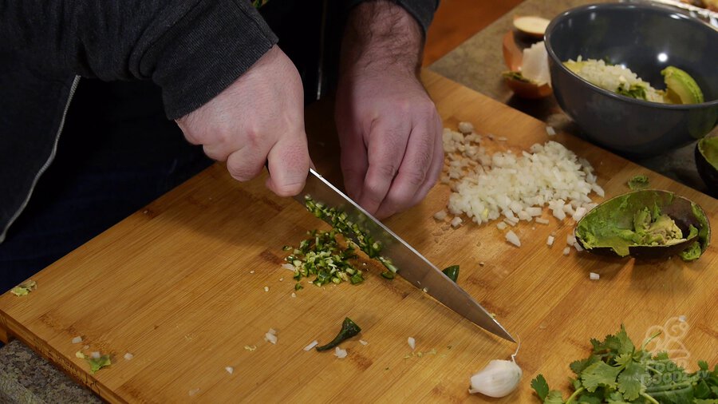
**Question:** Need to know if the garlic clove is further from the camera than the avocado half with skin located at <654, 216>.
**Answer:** no

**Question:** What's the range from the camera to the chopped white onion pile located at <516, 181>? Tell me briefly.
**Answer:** The depth is 96.2 cm.

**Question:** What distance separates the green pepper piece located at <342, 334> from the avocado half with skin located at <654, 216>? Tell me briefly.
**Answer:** Roughly 26.8 cm in a straight line.

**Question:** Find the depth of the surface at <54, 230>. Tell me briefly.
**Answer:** Around 99.9 cm.

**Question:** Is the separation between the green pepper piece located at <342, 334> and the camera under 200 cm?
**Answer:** yes

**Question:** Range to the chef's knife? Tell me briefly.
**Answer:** Somewhere near 85.5 cm.

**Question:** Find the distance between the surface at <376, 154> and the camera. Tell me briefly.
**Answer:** About 90.7 cm from the camera.

